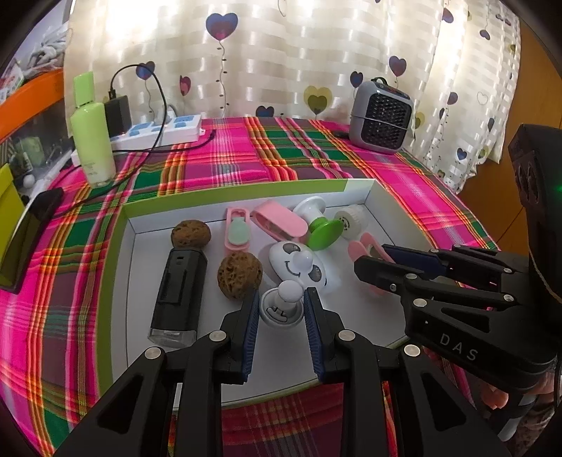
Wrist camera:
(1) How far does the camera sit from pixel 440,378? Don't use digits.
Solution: five centimetres
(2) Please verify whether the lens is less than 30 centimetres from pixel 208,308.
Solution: yes
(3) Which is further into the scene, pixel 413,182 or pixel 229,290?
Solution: pixel 413,182
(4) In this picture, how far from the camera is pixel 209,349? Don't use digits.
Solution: seven centimetres
